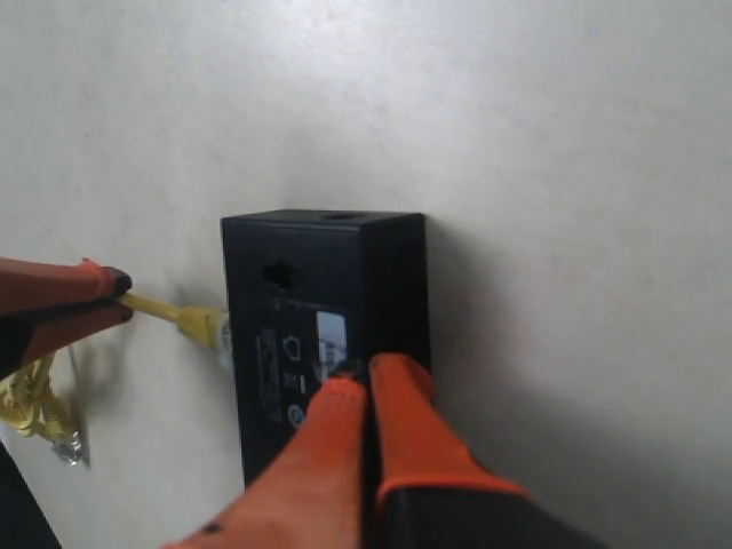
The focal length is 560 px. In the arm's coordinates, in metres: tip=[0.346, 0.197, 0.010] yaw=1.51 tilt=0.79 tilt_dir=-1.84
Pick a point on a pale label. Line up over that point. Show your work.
Pale label: pixel (329, 336)
Where the gripper would land: (433, 382)
Gap right in the picture: about -0.008 m
Gap up in the picture: about 0.016 m
Picture right, in the arm's axes = (cos(yaw), sin(yaw)) = (cos(1.51), sin(1.51)) = (0.061, 0.998)
Picture up, in the arm's axes = (-sin(yaw), cos(yaw)) = (-0.998, 0.061)
Move = gap right * picture right + gap up * picture up = -0.008 * (0.061, 0.998) + 0.016 * (-0.998, 0.061) = (-0.016, -0.007) m
Goal = tip + move = (0.346, 0.197) + (-0.016, -0.007) = (0.330, 0.190) m
Distance to move = sqrt((-0.016)^2 + (-0.007)^2) = 0.017 m
Lined up already (within 0.02 m)? 0.017 < 0.02, so yes
